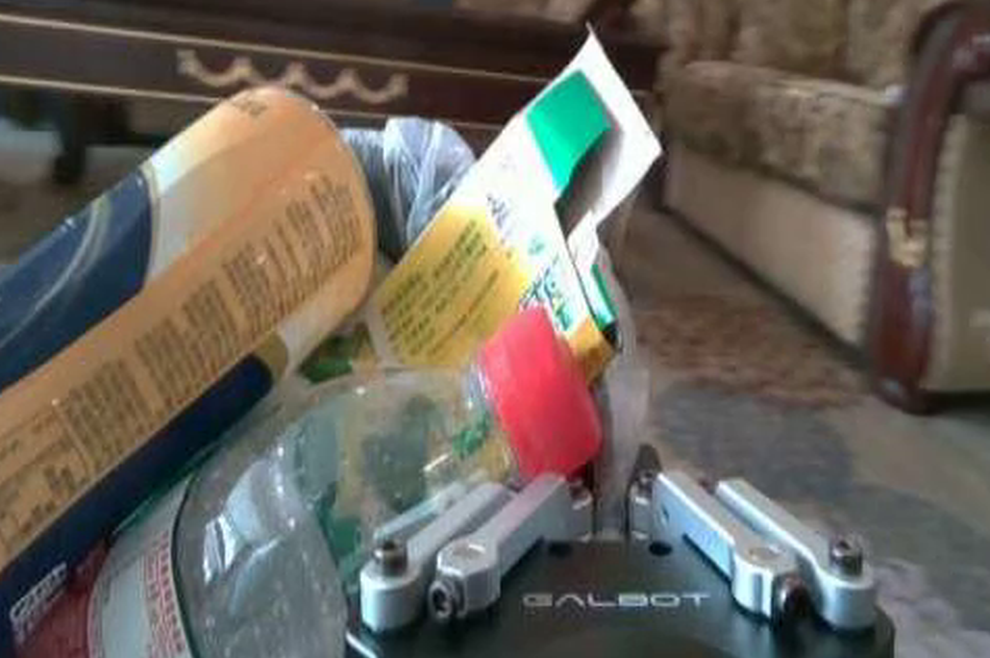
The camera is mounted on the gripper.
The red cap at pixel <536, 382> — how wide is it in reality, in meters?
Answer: ~0.021 meters
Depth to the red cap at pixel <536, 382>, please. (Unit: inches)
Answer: ~6.3 inches
